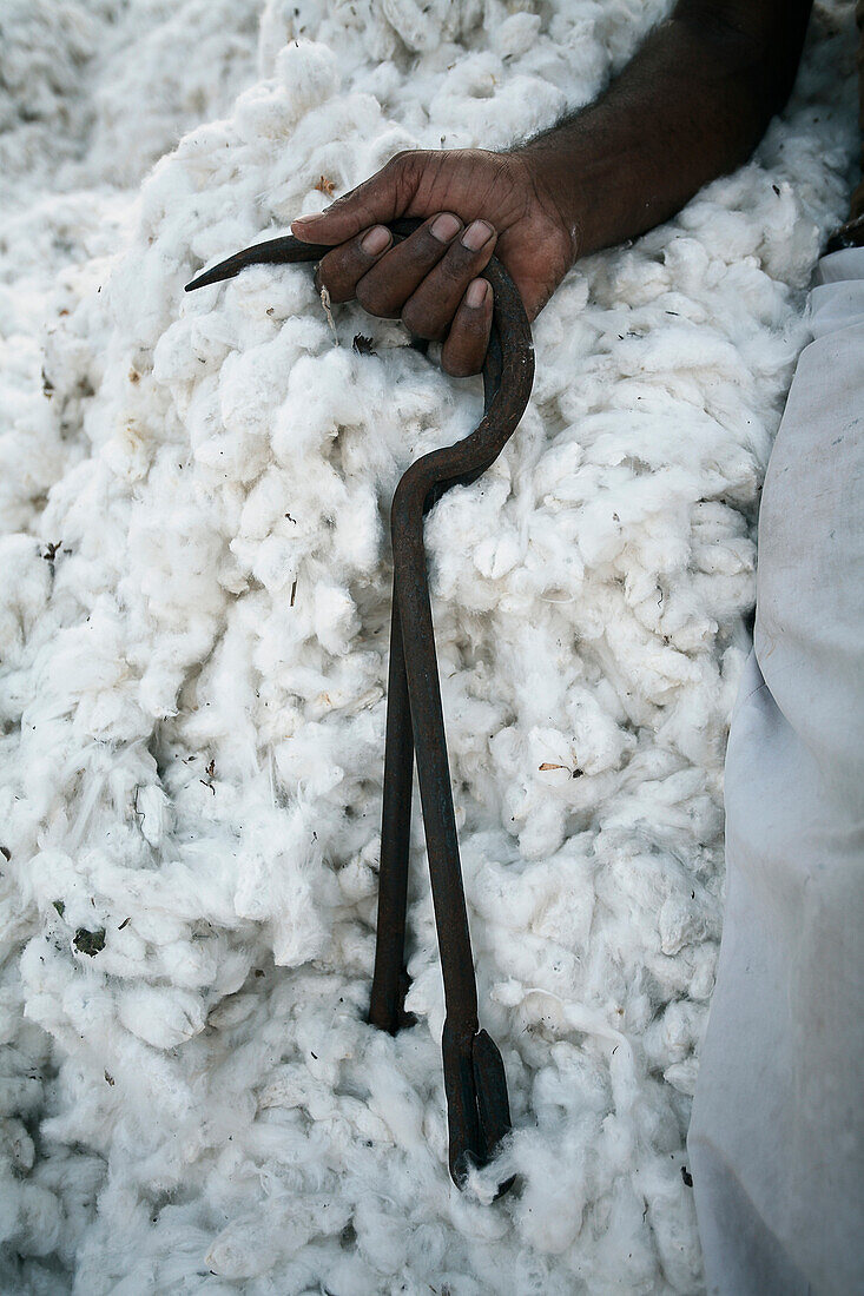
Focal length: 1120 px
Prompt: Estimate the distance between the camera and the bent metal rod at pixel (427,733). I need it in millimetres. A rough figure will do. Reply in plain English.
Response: Around 448 millimeters.

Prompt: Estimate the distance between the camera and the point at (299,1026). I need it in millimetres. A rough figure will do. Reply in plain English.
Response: Around 482 millimeters.

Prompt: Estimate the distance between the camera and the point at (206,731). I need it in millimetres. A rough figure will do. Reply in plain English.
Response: Around 514 millimeters.

